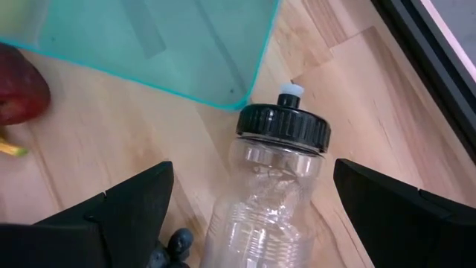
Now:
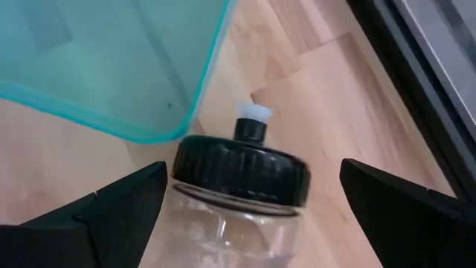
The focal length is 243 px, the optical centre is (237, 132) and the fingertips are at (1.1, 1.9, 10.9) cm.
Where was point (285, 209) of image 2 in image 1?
[311, 148]
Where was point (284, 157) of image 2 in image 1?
[310, 115]
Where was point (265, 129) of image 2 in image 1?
[298, 101]
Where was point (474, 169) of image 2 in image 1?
out of view
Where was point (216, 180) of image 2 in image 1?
[267, 128]
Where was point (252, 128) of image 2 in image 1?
[289, 100]
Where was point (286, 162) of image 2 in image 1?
[311, 118]
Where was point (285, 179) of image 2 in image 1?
[310, 128]
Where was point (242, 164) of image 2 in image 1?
[282, 119]
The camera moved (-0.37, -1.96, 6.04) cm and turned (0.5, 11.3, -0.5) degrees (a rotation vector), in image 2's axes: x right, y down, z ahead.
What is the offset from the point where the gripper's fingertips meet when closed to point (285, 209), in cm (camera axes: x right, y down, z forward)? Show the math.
In image 1: (311, 148)
Lens distortion: small
Corrected for the turn = (311, 148) rotated by (-0.5, -11.3, 0.5) degrees = (261, 150)
Parallax in y = 150 − 209 = -59 px
Pixels from centre = 150 − 132 = 18 px
Depth = (focal length × move down − pixels from centre × move ahead) ÷ parallax = (243 × (-1.96) − 18 × 6.04) ÷ (-59) = (-476.28 − 108.72) ÷ (-59) = -585 ÷ (-59) = 9.9 cm
Right of the camera = (x − centre x) × depth ÷ focal length = (285 − 237) × 9.9 ÷ 243 = 2.0 cm
Down from the camera = (y − centre y) × depth ÷ focal length = (209 − 132) × 9.9 ÷ 243 = 3.1 cm
From the fingertips = (right, down, depth) − fingertips = (2.0, 3.1, 9.9) − (1.1, 1.9, 10.9) = (0.9, 1.2, -1.0) cm
Is that point where the fingertips would close? yes
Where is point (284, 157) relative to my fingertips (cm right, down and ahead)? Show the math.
In image 1: (310, 115)
Lens distortion: small
Corrected for the turn = (310, 115) rotated by (-0.5, -11.3, 0.5) degrees = (260, 118)
Parallax in y = 118 − 157 = -39 px
Pixels from centre = 118 − 132 = -14 px
Depth = (focal length × move down − pixels from centre × move ahead) ÷ parallax = (243 × (-1.96) − (-14) × 6.04) ÷ (-39) = (-476.28 − (-84.56)) ÷ (-39) = -391.72 ÷ (-39) = 10.0 cm
Right of the camera = (x − centre x) × depth ÷ focal length = (284 − 237) × 10.0 ÷ 243 = 1.9 cm
Down from the camera = (y − centre y) × depth ÷ focal length = (157 − 132) × 10.0 ÷ 243 = 1.0 cm
From the fingertips = (right, down, depth) − fingertips = (1.9, 1.0, 10.0) − (1.1, 1.9, 10.9) = (0.8, -0.9, -0.9) cm
Is that point where the fingertips would close? maybe
